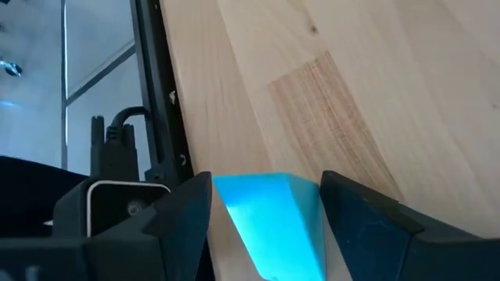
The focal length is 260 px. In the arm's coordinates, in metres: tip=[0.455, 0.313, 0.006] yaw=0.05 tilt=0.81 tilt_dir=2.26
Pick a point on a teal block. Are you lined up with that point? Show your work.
Teal block: at (269, 215)
Going straight down, the gripper lands at: (273, 182)
Error right in the picture: about 0.006 m
Error up in the picture: about -0.012 m
Picture right, in the arm's axes = (cos(yaw), sin(yaw)) = (cos(0.05), sin(0.05)) = (0.999, 0.050)
Picture up, in the arm's axes = (-sin(yaw), cos(yaw)) = (-0.050, 0.999)
Move = error right * picture right + error up * picture up = 0.006 * (0.999, 0.050) + (-0.012) * (-0.050, 0.999) = (0.007, -0.012) m
Goal = tip + move = (0.455, 0.313) + (0.007, -0.012) = (0.462, 0.301) m
Distance to move = sqrt(0.007^2 + (-0.012)^2) = 0.014 m
Lined up (within 0.02 m)? 0.014 < 0.02, so yes
